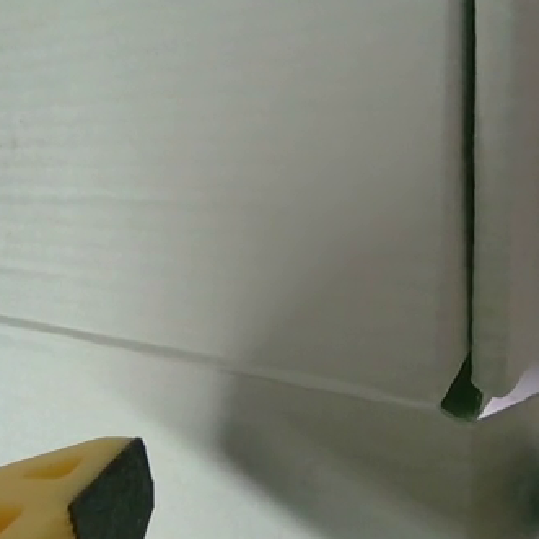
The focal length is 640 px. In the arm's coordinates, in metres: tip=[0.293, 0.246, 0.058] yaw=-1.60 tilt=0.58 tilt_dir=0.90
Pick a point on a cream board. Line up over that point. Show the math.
Cream board: pixel (168, 77)
Going straight down, the gripper lands at: (353, 469)
Gap right in the image ≈ -0.038 m
Gap up in the image ≈ 0.059 m
Image right, in the arm's axes = (cos(yaw), sin(yaw)) = (cos(-1.60), sin(-1.60)) = (-0.029, -1.000)
Image up, in the arm's axes = (-sin(yaw), cos(yaw)) = (1.000, -0.029)
Move = gap right * image right + gap up * image up = -0.038 * (-0.029, -1.000) + 0.059 * (1.000, -0.029) = (0.060, 0.036) m
Goal = tip + move = (0.293, 0.246) + (0.060, 0.036) = (0.353, 0.282) m
Distance to move = sqrt(0.060^2 + 0.036^2) = 0.070 m
Already lined up (within 0.02 m)? 0.070 >= 0.02, so no
